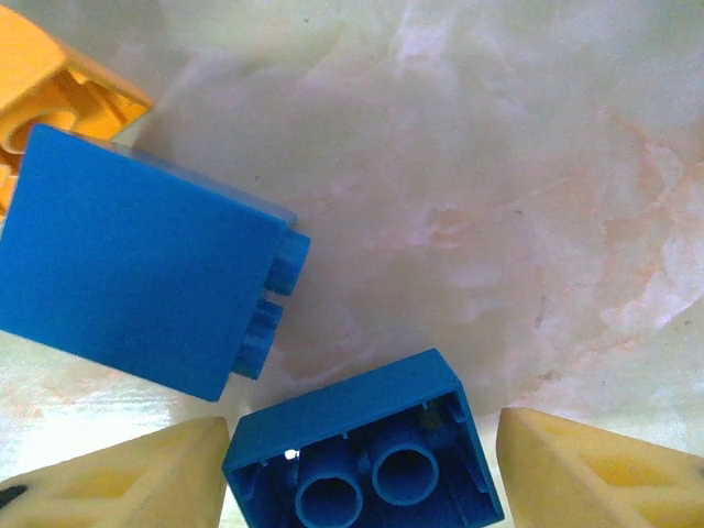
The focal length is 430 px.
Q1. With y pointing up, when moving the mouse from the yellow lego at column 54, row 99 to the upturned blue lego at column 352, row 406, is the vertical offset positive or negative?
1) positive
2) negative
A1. 2

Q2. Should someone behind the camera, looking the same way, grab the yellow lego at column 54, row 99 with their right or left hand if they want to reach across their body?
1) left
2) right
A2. 2

